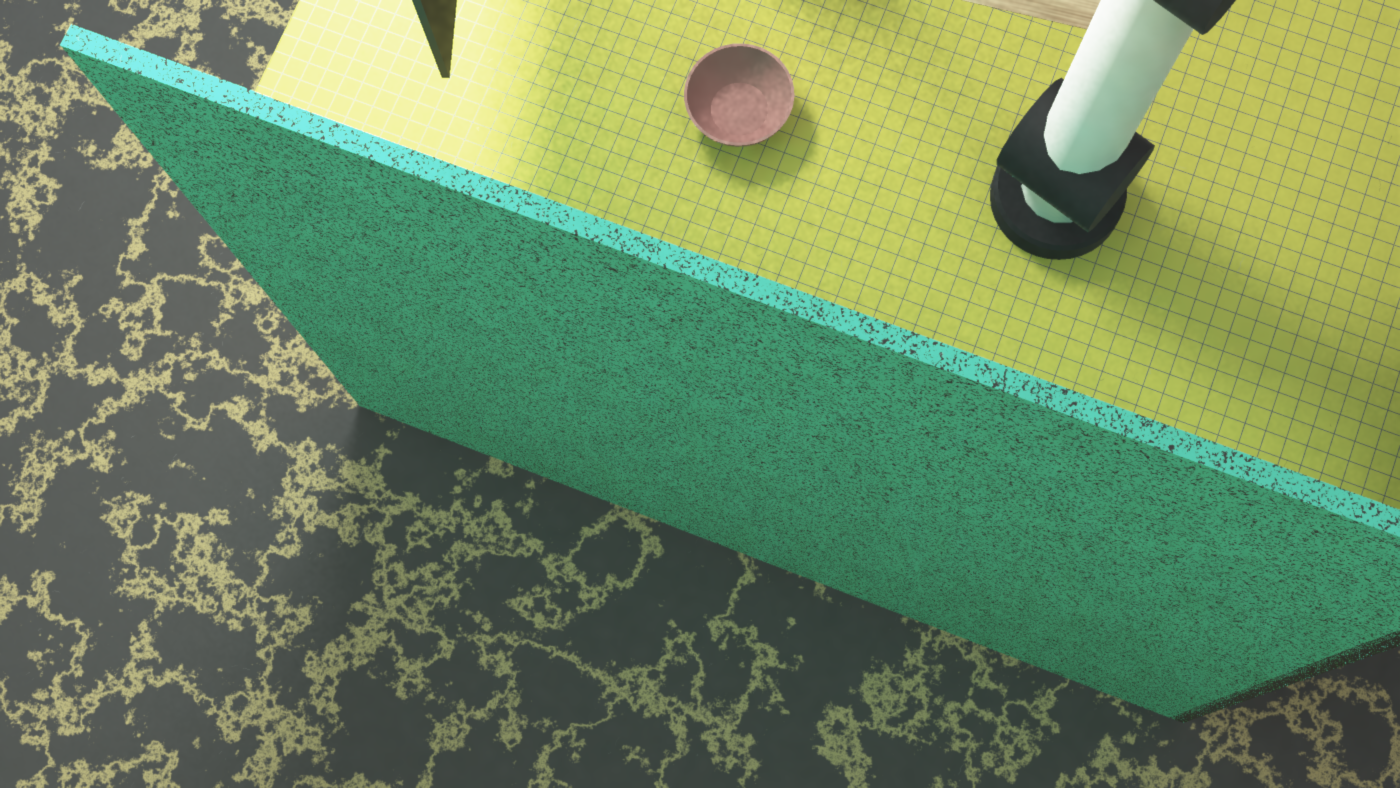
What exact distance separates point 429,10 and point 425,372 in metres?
0.679

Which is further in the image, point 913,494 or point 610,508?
point 610,508

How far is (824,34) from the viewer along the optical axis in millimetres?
1871

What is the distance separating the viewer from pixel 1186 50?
185.6 cm

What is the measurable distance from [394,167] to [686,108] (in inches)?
16.97

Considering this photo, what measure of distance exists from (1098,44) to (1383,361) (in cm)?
50.6

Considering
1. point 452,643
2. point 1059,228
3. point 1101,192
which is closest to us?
point 1101,192

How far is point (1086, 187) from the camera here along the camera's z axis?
5.452 feet

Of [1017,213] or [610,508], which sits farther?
[610,508]

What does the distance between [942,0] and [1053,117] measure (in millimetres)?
300

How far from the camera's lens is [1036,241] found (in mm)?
1772

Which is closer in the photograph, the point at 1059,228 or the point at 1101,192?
the point at 1101,192

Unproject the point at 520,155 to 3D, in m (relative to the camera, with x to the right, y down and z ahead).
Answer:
(-0.182, -0.242, 1.846)

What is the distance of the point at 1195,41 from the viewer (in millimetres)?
1858

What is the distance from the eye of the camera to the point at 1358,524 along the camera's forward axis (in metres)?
1.373

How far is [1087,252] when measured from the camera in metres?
1.796

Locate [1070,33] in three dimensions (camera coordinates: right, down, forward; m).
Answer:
(0.380, -0.370, 1.864)

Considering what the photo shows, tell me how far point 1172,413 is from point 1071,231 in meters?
0.202

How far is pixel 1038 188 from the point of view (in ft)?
5.568

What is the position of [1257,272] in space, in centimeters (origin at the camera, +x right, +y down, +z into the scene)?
(55.0, -12.0, 179.3)

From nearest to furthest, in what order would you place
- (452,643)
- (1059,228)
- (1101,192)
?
(1101,192) → (1059,228) → (452,643)

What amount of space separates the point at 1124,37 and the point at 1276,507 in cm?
39.0

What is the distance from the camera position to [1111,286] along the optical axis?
1.793 m
